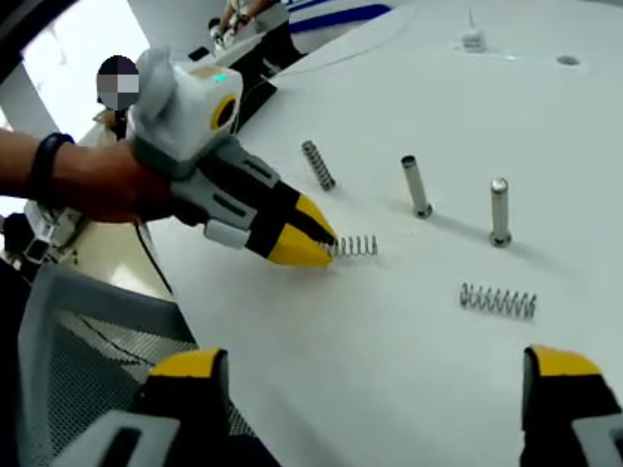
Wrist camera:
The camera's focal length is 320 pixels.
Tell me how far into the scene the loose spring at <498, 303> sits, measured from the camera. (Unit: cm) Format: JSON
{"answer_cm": 17.6}
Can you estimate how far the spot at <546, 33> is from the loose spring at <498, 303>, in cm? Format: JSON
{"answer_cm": 57.4}
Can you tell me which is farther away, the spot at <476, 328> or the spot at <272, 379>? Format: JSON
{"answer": "spot at <272, 379>"}
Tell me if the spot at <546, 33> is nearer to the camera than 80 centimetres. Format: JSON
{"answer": true}
